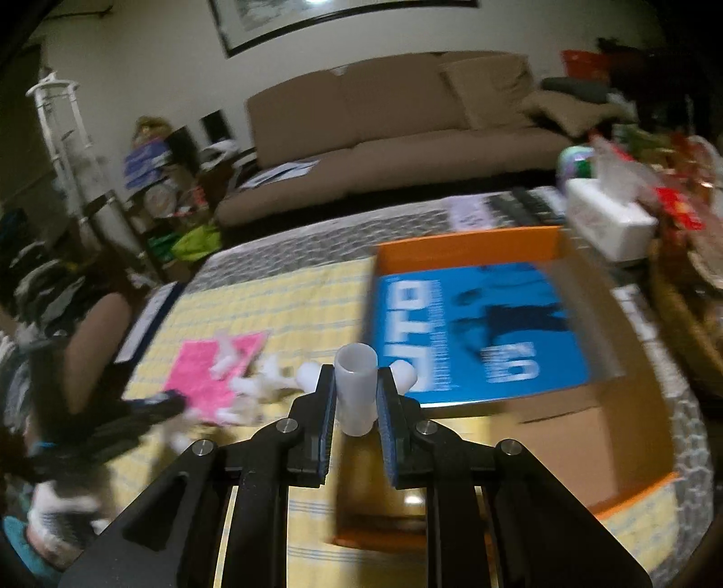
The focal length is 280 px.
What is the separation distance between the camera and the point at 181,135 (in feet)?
4.20

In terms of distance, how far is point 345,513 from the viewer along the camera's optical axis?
13.2cm

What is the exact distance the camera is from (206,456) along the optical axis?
62mm

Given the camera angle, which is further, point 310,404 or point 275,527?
point 310,404

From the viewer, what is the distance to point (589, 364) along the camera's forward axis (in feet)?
0.56

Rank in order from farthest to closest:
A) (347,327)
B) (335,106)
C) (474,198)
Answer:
(335,106)
(474,198)
(347,327)

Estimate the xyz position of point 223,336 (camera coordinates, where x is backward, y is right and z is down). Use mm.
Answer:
(-326, -168, 46)

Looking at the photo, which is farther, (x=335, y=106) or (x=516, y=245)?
(x=335, y=106)

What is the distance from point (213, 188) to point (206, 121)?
0.73 metres

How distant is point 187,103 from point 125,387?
5.909 ft

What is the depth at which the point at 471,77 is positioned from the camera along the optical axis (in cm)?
103.9

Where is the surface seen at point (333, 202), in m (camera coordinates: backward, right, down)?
(-1.046, -0.086, -0.383)

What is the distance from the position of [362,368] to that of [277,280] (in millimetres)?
415

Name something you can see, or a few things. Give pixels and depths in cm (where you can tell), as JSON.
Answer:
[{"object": "white tissue box", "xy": [606, 221]}, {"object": "blue printed package", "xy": [474, 325], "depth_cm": 23.7}, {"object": "orange cardboard box", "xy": [470, 240], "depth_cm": 29.7}]

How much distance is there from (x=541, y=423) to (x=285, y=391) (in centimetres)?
27.7

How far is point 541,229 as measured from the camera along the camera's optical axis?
269 mm

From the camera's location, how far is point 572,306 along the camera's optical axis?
21.6cm

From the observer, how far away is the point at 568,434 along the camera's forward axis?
18.1 cm
